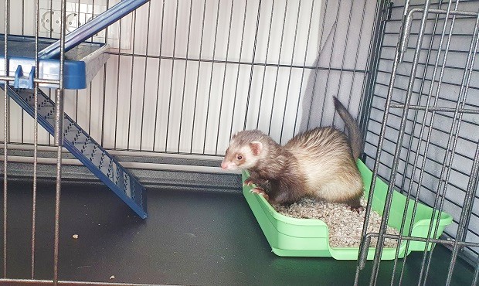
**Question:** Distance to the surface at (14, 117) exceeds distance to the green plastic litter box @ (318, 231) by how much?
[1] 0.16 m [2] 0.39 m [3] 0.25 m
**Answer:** 3

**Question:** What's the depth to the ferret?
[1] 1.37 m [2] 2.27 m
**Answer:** 1

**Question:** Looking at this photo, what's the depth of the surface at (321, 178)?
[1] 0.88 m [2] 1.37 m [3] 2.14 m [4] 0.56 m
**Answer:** 2

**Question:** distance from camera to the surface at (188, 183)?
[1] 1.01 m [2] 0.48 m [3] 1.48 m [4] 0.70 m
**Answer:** 3

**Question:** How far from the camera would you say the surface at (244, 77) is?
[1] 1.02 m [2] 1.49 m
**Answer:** 2

